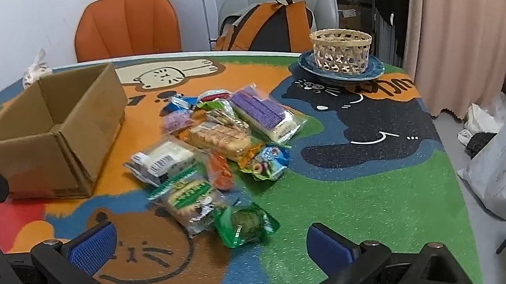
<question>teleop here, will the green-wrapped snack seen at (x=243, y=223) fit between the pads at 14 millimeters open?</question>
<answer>No</answer>
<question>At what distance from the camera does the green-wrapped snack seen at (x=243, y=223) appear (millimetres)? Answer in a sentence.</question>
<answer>From the viewpoint of this photo, the green-wrapped snack seen at (x=243, y=223) is 245 millimeters away.</answer>
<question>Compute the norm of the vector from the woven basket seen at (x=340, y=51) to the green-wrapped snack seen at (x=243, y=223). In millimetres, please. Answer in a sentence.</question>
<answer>distance from the woven basket seen at (x=340, y=51) to the green-wrapped snack seen at (x=243, y=223) is roughly 348 millimeters</answer>
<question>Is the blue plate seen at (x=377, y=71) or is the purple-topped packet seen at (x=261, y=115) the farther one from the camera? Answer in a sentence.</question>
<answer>In this photo, of the blue plate seen at (x=377, y=71) and the purple-topped packet seen at (x=261, y=115), the more distant one is the blue plate.</answer>
